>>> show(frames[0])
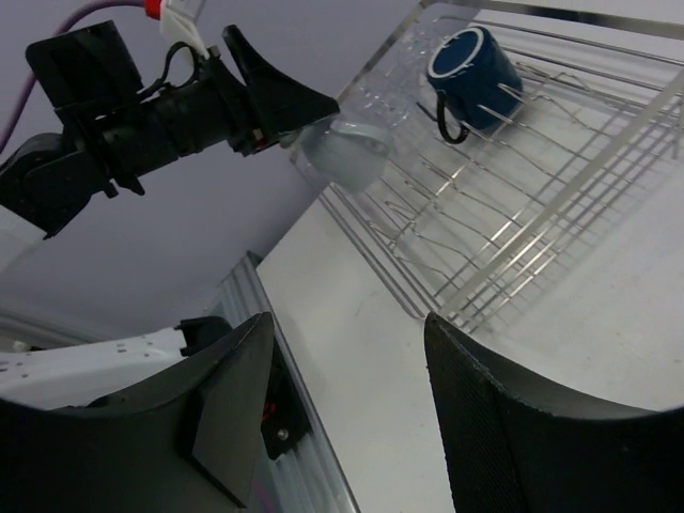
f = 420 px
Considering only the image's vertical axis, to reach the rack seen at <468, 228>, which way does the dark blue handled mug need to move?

down

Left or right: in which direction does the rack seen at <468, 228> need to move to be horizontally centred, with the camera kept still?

left

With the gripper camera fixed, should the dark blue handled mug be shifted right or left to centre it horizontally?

left

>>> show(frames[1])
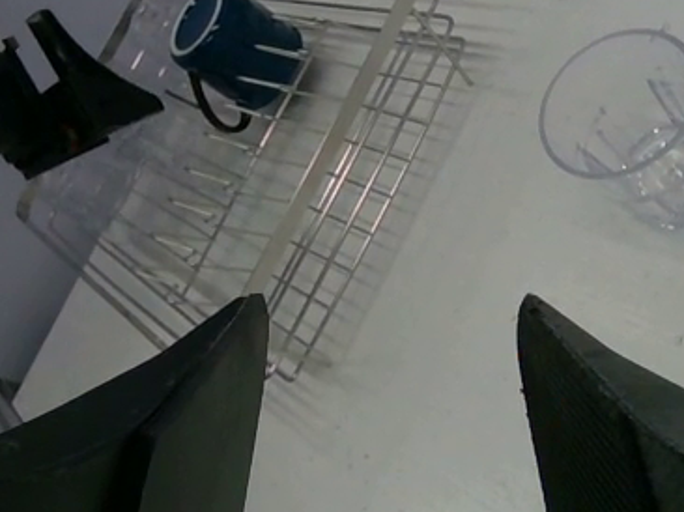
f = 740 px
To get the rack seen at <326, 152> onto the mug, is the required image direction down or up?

up

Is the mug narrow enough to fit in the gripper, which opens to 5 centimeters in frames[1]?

no

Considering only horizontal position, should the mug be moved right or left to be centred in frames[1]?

right

